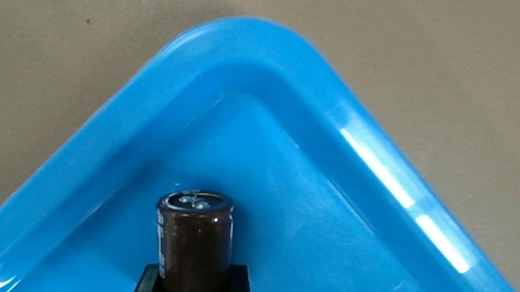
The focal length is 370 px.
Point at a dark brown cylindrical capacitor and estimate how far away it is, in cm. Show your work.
Location: (195, 218)
Endpoints: (161, 276), (229, 276)
Span in the image = 229 - 161 = 68 px
Physical span ≈ 2.6 cm
Distance = focal length · physical span / span in the image = 370 · 2.6 / 68 = 14.1 cm
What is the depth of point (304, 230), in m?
0.161
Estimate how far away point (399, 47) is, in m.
0.147
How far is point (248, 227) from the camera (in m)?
0.162
